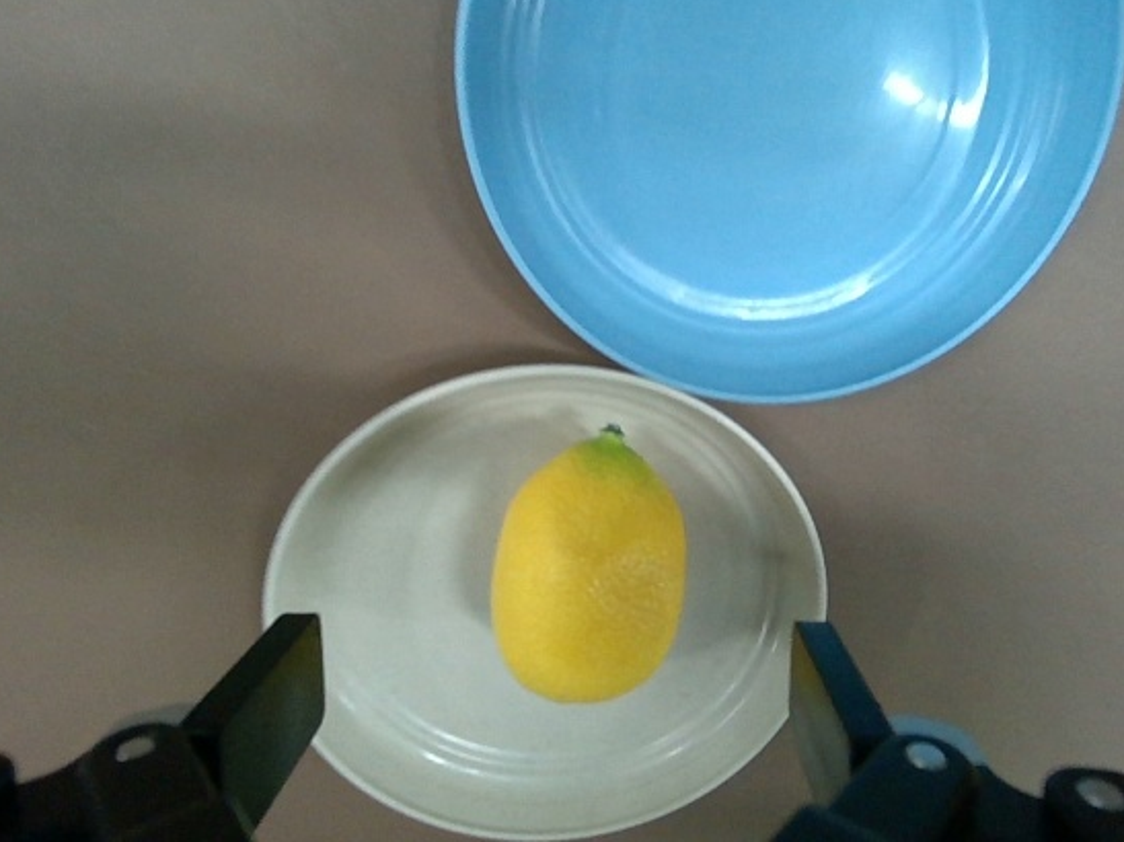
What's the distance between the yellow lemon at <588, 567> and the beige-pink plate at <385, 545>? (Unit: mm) 88 mm
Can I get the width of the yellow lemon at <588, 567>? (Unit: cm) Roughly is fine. 6 cm
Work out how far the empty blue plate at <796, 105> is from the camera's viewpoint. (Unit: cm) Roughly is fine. 25 cm
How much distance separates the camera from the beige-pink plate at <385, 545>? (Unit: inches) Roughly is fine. 11 in
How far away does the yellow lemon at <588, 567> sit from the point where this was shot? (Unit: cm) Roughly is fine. 23 cm
